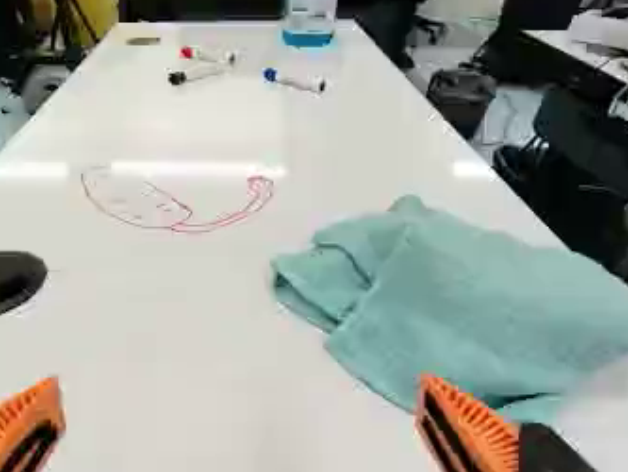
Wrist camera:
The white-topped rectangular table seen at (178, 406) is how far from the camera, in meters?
0.245 m
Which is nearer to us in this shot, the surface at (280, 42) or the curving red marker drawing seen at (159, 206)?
the curving red marker drawing seen at (159, 206)
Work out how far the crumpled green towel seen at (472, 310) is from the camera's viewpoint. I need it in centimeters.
30.4 cm
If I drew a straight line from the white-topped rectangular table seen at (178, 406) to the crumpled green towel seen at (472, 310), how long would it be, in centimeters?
19.4 cm
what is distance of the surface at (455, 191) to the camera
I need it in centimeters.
52.5 cm
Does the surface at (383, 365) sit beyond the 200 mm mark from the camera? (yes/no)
yes
